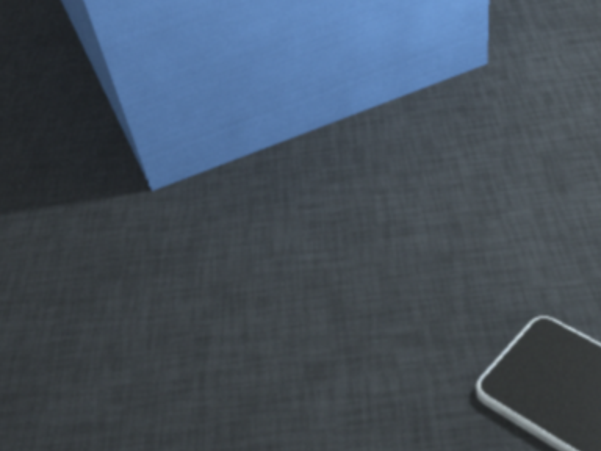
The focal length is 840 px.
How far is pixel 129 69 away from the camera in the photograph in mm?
585

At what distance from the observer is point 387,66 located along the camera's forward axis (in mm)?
672

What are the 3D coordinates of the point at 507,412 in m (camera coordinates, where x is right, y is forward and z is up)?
(0.115, 0.462, -0.104)

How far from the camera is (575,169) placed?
605 mm

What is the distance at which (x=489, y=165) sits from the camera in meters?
0.621

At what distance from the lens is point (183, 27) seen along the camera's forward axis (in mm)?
582

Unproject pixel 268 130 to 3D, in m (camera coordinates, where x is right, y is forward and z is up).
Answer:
(-0.025, 0.664, 0.074)

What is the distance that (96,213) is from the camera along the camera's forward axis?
0.645 meters

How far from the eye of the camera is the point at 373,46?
65.5 centimetres

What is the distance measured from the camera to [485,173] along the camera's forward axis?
616mm

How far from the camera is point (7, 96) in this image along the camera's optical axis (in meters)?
0.782

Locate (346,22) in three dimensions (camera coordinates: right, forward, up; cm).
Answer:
(3.5, 63.2, 15.1)
